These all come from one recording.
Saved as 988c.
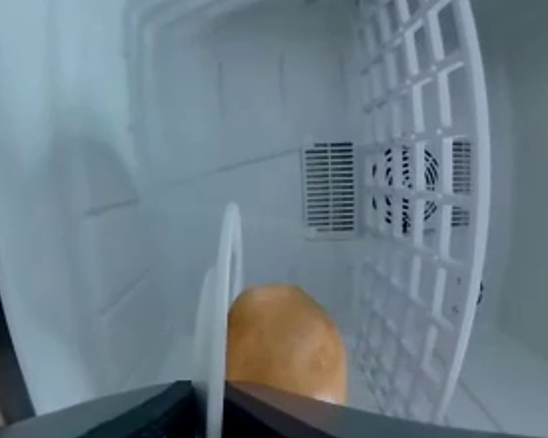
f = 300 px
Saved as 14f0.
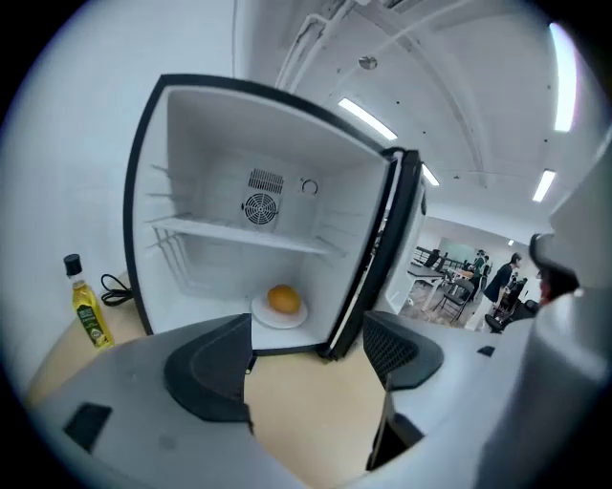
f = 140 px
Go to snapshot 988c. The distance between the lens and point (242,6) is 9.5 in.
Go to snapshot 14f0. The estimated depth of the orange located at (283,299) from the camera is 13.8 in.
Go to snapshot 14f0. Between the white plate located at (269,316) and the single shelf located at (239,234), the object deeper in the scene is the white plate.
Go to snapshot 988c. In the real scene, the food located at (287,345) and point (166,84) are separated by 10.1 in, point to point.
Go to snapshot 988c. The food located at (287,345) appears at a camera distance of 4.6 in.
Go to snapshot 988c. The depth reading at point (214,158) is 11.4 in.
